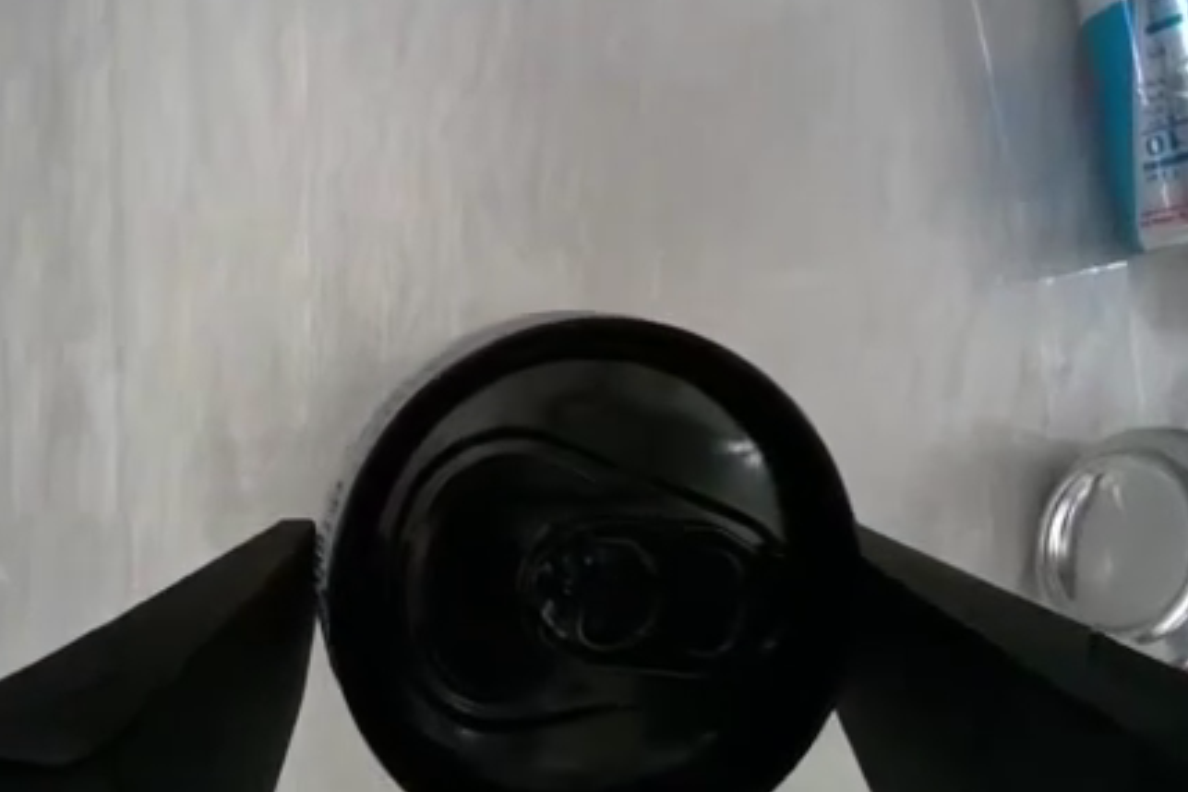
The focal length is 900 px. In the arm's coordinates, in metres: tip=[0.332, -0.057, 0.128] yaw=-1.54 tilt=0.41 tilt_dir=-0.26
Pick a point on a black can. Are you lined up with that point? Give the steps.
Black can: at (580, 582)
Going straight down, the gripper lands at: (553, 556)
Error right in the picture ≈ -0.002 m
Error up in the picture ≈ 0.000 m
Picture right, in the arm's axes = (cos(yaw), sin(yaw)) = (cos(-1.54), sin(-1.54)) = (0.031, -1.000)
Picture up, in the arm's axes = (-sin(yaw), cos(yaw)) = (1.000, 0.031)
Move = error right × picture right + error up × picture up = -0.002 × (0.031, -1.000) + 0.000 × (1.000, 0.031) = (0.000, 0.002) m
Target = tip + move = (0.332, -0.057) + (0.000, 0.002) = (0.332, -0.055) m
Distance to move = √(0.000² + 0.002²) = 0.002 m
Lined up (within 0.02 m)? 0.002 < 0.02, so yes
